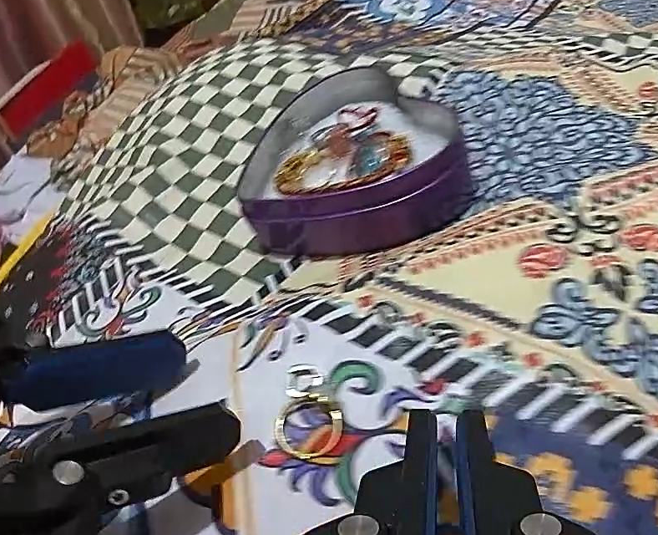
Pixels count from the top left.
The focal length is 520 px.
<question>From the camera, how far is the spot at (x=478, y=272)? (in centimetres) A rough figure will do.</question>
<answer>16 centimetres.</answer>
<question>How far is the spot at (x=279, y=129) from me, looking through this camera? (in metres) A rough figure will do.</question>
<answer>0.25 metres.</answer>
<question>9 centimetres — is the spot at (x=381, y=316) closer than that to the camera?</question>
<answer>No.</answer>
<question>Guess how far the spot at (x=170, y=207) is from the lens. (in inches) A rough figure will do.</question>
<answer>11 inches.</answer>
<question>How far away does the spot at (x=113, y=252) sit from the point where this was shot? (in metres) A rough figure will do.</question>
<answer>0.25 metres.</answer>
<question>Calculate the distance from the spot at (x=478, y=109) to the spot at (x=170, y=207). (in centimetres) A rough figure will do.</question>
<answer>17 centimetres.</answer>
